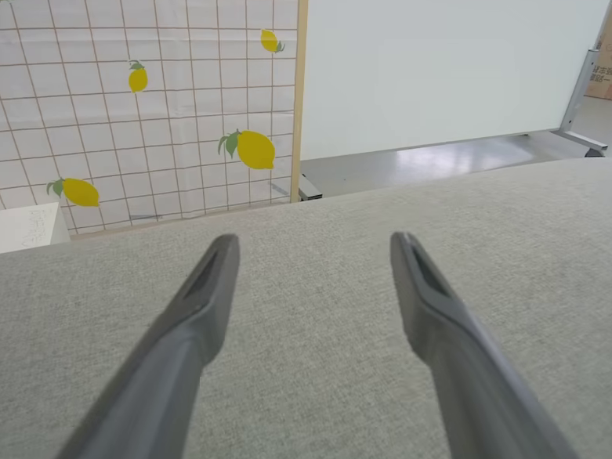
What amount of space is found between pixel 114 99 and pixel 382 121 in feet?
2.361

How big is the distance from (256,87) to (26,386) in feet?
2.189

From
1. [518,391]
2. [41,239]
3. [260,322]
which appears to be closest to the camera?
[518,391]

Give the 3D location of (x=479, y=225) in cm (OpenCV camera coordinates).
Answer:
(13.2, -0.3, 29.1)

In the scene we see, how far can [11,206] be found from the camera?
66.2 cm

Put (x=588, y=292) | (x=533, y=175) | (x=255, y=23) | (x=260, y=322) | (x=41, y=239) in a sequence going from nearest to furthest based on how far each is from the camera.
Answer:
1. (x=260, y=322)
2. (x=588, y=292)
3. (x=533, y=175)
4. (x=41, y=239)
5. (x=255, y=23)

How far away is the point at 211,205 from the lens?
823mm

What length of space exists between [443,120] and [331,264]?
1094mm

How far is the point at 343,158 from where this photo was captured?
116.6 cm

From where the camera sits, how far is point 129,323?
0.615 feet

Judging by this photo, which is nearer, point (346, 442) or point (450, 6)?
point (346, 442)

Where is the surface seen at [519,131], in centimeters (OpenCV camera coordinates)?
(77.1, -35.4, 136.9)

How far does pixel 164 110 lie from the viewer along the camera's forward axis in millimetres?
681

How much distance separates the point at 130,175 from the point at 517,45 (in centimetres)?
116.6

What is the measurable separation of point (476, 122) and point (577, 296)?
117.5 cm

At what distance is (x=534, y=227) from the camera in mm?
293

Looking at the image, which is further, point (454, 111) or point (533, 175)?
point (454, 111)

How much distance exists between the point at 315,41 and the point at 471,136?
0.676 metres

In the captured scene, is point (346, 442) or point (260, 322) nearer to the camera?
point (346, 442)

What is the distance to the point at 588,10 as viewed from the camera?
3.913 feet

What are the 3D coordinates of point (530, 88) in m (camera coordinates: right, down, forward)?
(0.757, -0.479, 1.270)

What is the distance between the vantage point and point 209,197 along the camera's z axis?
0.814 meters

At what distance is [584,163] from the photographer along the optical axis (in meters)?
0.446
